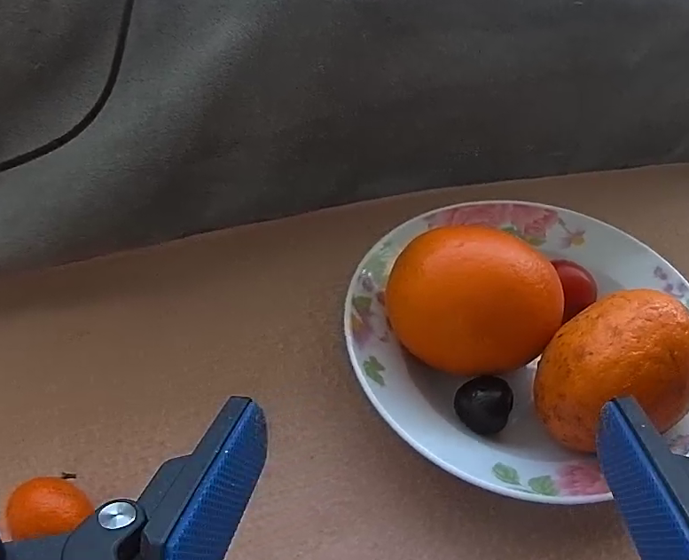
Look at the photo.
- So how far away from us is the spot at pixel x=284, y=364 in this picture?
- The depth is 24.8 cm.
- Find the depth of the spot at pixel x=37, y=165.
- About 23.4 cm from the camera.
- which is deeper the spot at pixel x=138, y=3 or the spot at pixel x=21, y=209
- My answer is the spot at pixel x=21, y=209.
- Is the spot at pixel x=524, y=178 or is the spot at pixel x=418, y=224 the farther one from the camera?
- I'd go with the spot at pixel x=524, y=178.
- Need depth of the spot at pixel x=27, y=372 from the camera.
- It's 23.4 cm away.
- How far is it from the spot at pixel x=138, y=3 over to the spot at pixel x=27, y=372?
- 17.8 cm or so.
